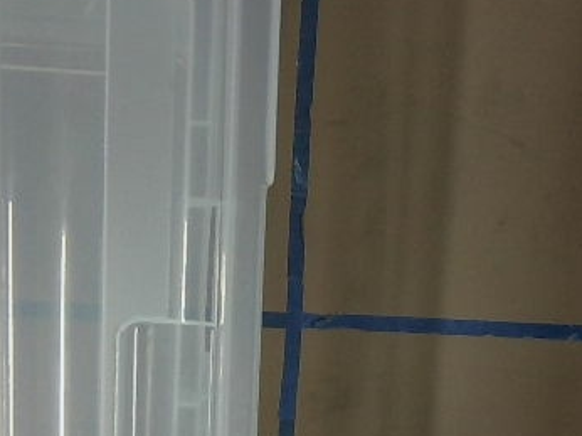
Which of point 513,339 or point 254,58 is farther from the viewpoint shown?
point 513,339

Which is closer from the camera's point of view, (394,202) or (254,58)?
(254,58)

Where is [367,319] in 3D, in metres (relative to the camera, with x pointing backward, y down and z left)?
(-0.478, 0.062, -0.047)

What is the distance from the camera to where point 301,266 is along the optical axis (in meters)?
0.475

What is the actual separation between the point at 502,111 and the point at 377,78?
0.077m

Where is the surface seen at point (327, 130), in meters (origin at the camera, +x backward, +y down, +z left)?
(-0.470, -0.052, -0.022)

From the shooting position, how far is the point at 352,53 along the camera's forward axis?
467 millimetres

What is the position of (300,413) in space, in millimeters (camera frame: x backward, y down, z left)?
(-481, 122, -6)

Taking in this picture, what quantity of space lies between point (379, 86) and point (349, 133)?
0.107 ft

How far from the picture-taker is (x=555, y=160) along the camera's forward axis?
0.475 m

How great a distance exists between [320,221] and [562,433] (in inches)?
8.13

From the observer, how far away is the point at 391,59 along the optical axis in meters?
0.468

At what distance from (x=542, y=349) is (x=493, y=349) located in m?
0.031

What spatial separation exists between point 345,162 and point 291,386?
141 millimetres

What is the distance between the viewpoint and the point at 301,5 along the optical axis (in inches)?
18.30

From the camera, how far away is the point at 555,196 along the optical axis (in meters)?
0.476

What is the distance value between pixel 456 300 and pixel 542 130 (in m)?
0.114

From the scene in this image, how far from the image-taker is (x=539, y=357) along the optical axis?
1.583 ft

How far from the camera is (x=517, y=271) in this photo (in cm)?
47.9

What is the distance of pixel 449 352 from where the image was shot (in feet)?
1.578

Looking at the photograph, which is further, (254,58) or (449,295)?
(449,295)
